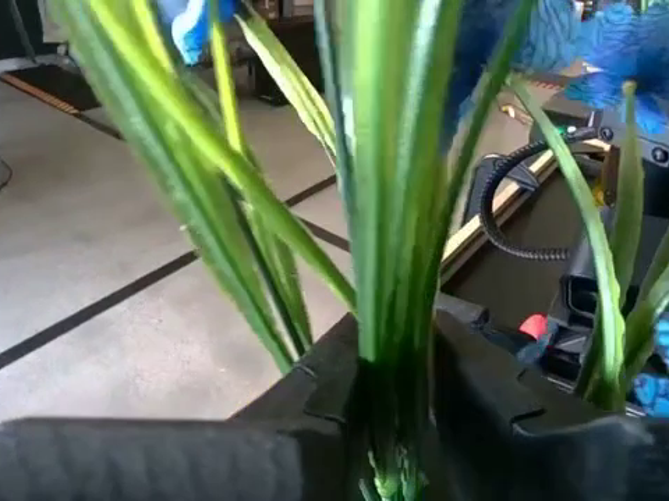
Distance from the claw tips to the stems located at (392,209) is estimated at 1.6 in.
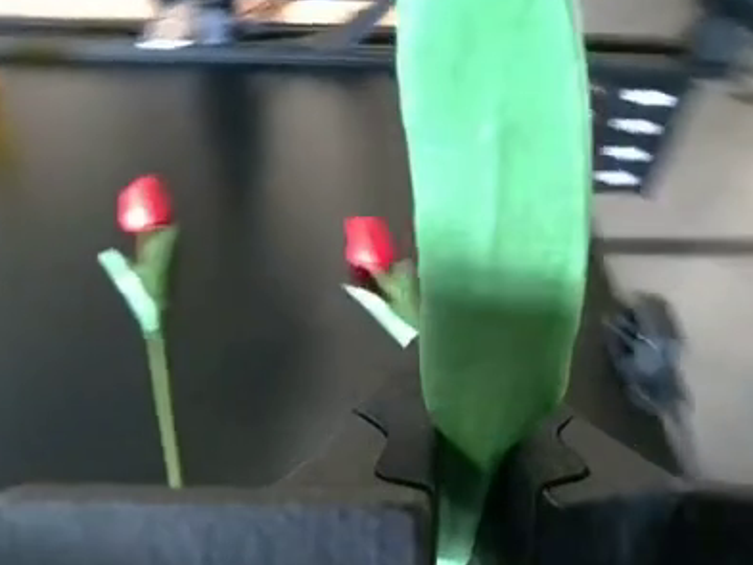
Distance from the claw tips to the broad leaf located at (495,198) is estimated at 1.9 in.
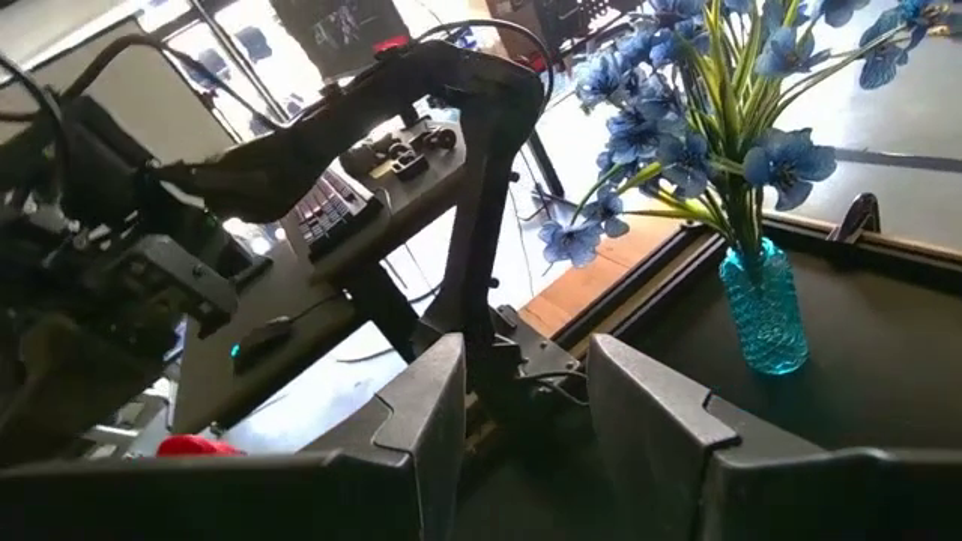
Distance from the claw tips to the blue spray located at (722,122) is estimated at 9.2 in.
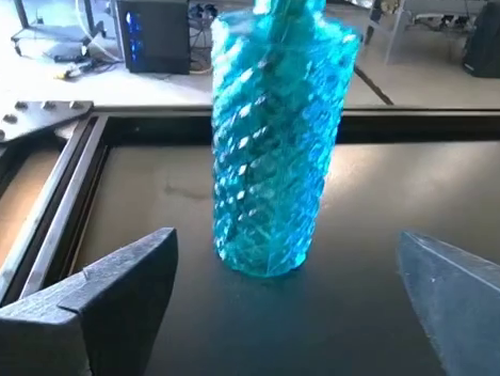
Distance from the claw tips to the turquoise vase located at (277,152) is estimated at 1.5 in.
